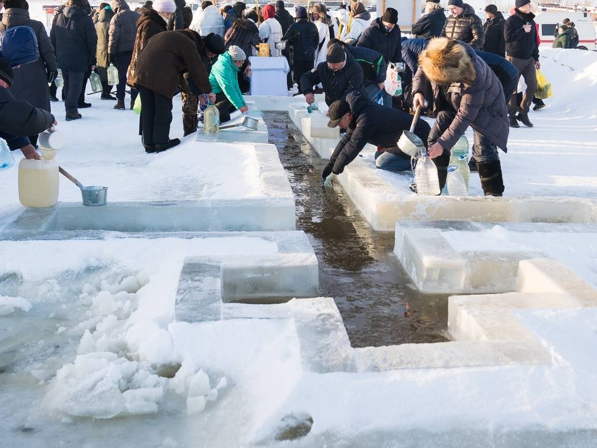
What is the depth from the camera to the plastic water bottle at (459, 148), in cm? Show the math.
Edges: (461, 135), (459, 164)
True span across the line of sight ≈ 25.3 cm
Span in the image = √((461 − 459)² + (164 − 135)²) = 29 px
Focal length ≈ 750 px
Distance from the camera = focal length × true span ÷ span in the image = 750 × 25.3 ÷ 29 = 654.3 cm
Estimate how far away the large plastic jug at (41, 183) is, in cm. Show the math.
Edges: (38, 159), (38, 208)
True span across the line of sight ≈ 33.2 cm
Span in the image = 208 − 159 = 49 px
Distance from the camera = focal length × true span ÷ span in the image = 750 × 33.2 ÷ 49 = 508.2 cm
